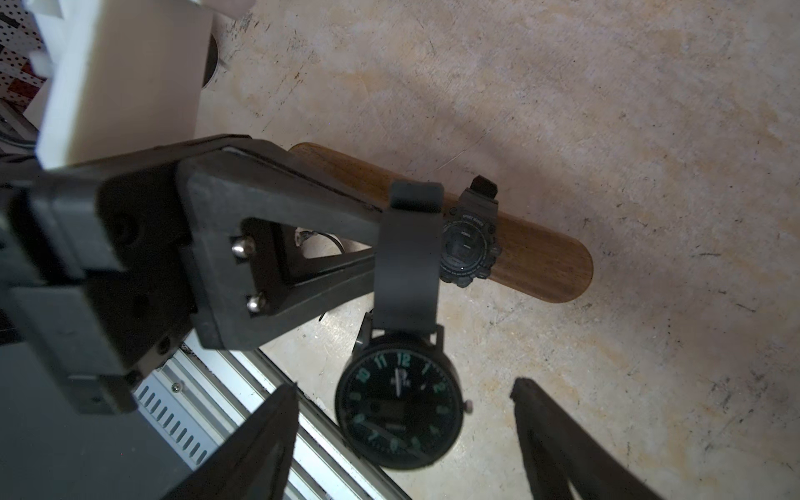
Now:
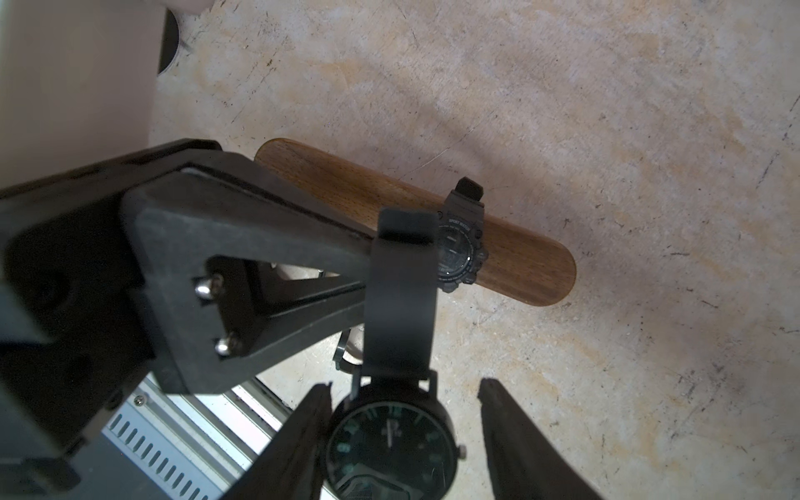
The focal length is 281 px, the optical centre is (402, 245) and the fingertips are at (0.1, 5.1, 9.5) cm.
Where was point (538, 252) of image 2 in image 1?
[553, 248]
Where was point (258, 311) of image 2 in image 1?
[284, 281]
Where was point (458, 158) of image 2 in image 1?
[474, 160]
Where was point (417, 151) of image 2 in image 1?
[434, 153]
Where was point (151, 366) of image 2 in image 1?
[193, 319]
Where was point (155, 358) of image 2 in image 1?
[197, 312]
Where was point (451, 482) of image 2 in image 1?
[456, 436]
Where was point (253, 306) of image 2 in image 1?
[280, 275]
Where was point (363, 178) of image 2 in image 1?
[381, 178]
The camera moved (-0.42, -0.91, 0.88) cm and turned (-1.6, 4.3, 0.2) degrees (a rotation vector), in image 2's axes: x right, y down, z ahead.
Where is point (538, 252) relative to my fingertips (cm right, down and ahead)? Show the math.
Match in image 1: (553, 248)
Lens distortion: small
With the camera's turn undone = (553, 248) rotated by (1.6, -4.3, -0.2) degrees = (527, 240)
Shift in y = 240 - 252 = -12 px
Pixels from centre = 240 - 245 = -5 px
Depth = (focal length · move down - pixels from centre · move ahead) / shift = (281 · (-0.91) - (-5) · 0.88) / (-12) = (-255.71 - (-4.4)) / (-12) = -251.31 / (-12) = 20.9 cm
Right of the camera = (x - centre x) · depth / focal length = (538 - 402) · 20.9 / 281 = 10.1 cm
Down from the camera = (y - centre y) · depth / focal length = (252 - 245) · 20.9 / 281 = 0.5 cm
From the fingertips = (right, down, depth) - fingertips = (10.1, 0.5, 20.9) - (0.1, 5.1, 9.5) = (10.0, -4.6, 11.4) cm
If I closed now, would that point be between the fingertips? no
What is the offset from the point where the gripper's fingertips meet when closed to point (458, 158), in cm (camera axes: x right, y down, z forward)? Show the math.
Match in image 1: (474, 160)
Lens distortion: small
With the camera's turn undone = (474, 160) rotated by (1.6, -4.3, -0.2) degrees = (452, 153)
Shift in x = 452 - 458 = -6 px, too small to triangulate
Depth by eye ≈ 29.4 cm
Right of the camera ≈ 5.8 cm
Down from the camera ≈ -8.5 cm
From the fingertips = (right, down, depth) - fingertips = (5.8, -8.5, 29.4) - (0.1, 5.1, 9.5) = (5.7, -13.6, 19.9) cm
If I closed now, would that point be between the fingertips? no
